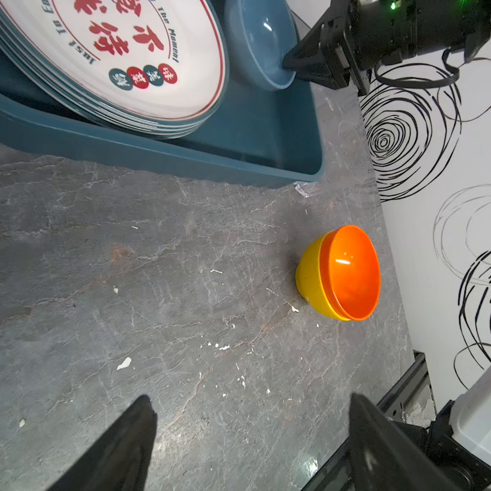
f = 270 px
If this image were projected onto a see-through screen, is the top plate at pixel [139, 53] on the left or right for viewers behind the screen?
right
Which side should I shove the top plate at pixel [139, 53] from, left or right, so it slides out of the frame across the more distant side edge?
left
